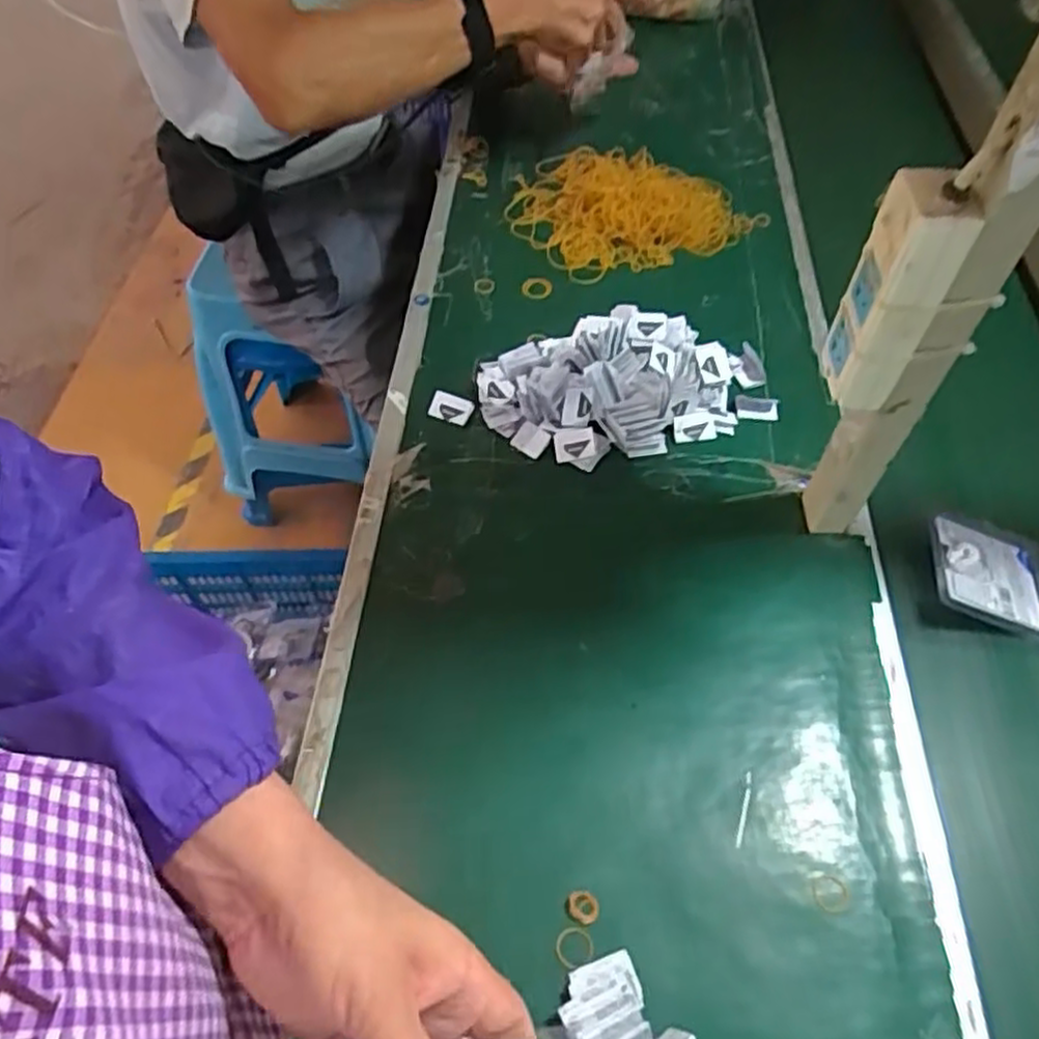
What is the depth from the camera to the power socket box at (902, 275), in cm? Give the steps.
Edges: (956, 171), (838, 406)
Real size across the line of sight ≈ 15.3 cm
Size in pixels = √((956 - 838)² + (406 - 171)²) = 263 px
Focal length ≈ 760 px
Depth = focal length × real size / size in pixels = 760 × 15.3 / 263 = 44.2 cm
